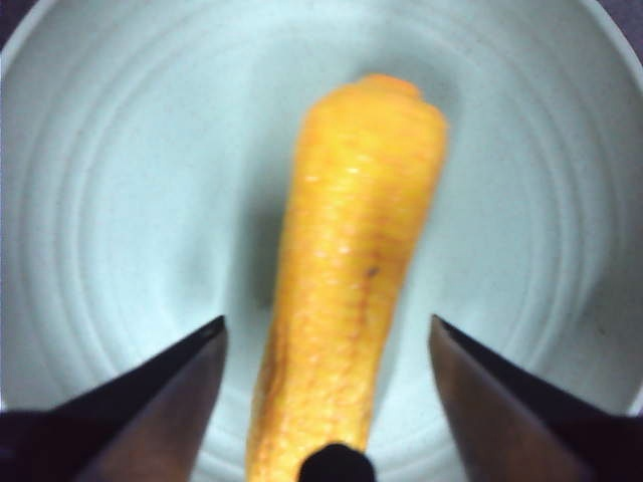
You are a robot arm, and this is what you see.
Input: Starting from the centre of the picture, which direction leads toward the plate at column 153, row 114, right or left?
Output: left
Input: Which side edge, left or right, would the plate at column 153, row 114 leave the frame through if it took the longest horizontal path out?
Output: right
